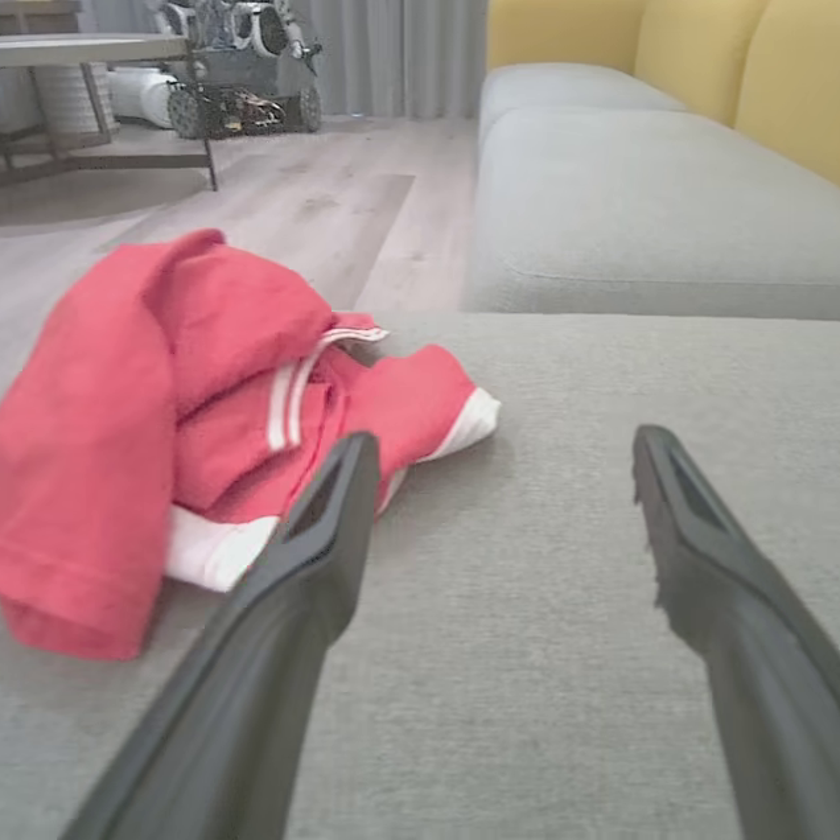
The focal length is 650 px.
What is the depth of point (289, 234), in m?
1.779
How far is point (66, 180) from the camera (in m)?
2.210
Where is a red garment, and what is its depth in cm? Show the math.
Location: (186, 399)
Opposite edges: (81, 656), (304, 282)
Size in the image = √((304 − 81)² + (656 − 282)²) = 435 px
Real size ≈ 18.6 cm
Distance = focal length × real size ÷ size in the image = 650 × 18.6 ÷ 435 = 27.8 cm
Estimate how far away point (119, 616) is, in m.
0.211
